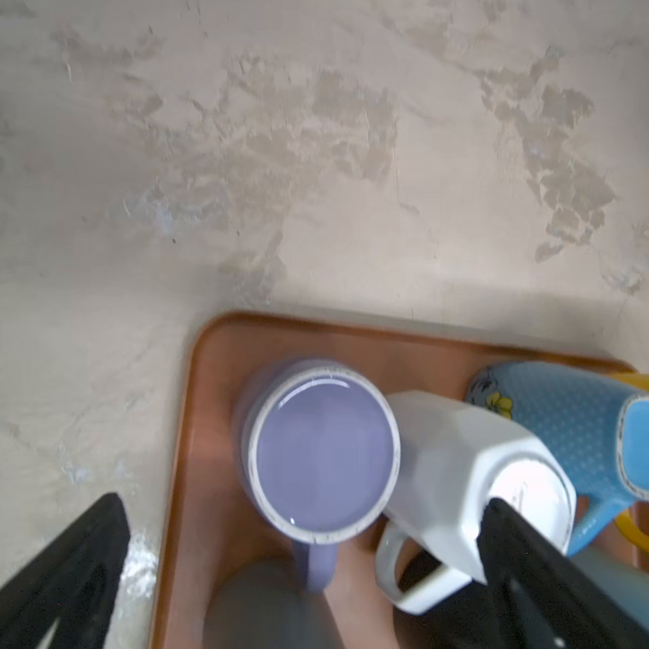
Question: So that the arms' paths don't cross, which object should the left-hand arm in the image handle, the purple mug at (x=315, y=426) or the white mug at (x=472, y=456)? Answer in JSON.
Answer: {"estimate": "the purple mug"}

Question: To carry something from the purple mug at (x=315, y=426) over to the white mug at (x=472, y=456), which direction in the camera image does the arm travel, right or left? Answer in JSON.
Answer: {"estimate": "right"}

